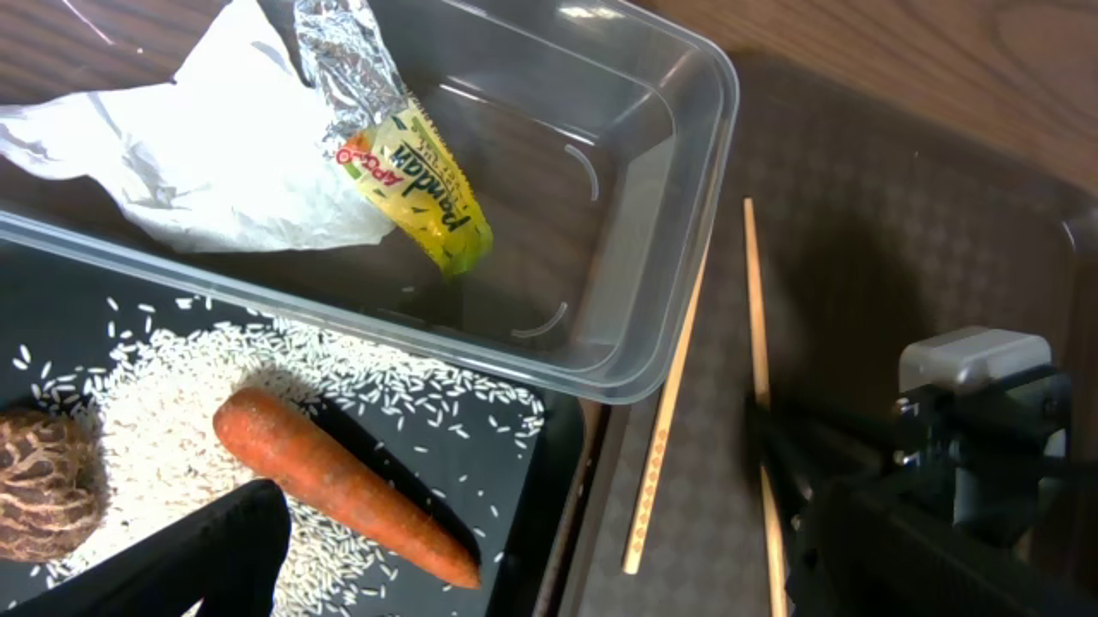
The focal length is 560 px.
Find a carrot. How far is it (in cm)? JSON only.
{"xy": [287, 451], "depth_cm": 22.1}
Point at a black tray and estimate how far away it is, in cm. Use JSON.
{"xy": [55, 290], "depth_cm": 22.9}
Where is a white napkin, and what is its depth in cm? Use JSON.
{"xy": [196, 146], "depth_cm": 23.2}
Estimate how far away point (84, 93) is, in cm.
21.8
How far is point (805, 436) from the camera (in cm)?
26.7
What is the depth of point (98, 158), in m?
0.22
